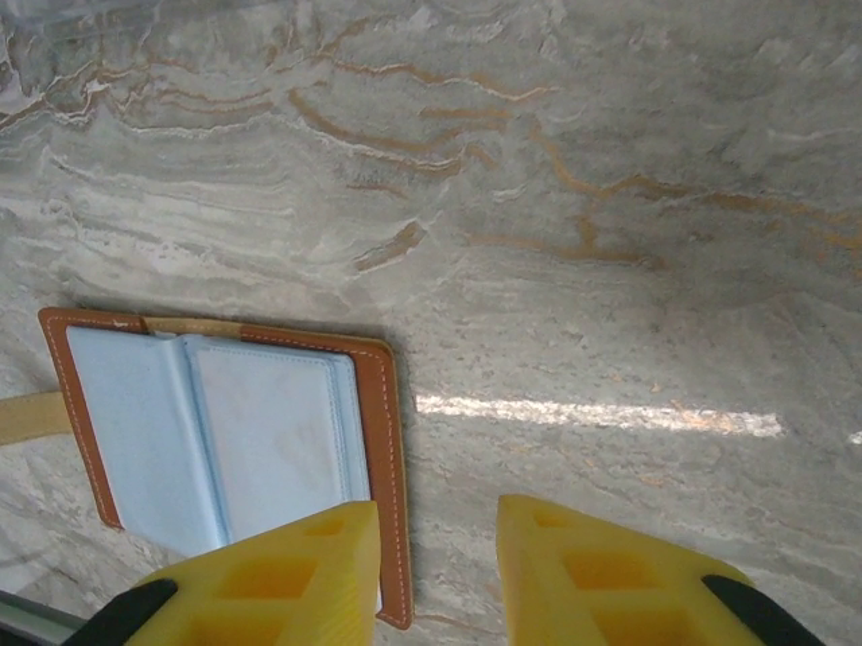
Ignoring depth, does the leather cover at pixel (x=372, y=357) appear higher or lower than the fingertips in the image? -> higher
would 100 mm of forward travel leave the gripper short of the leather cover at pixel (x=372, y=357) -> no
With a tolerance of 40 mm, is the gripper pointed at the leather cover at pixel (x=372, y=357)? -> yes
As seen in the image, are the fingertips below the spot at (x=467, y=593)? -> no
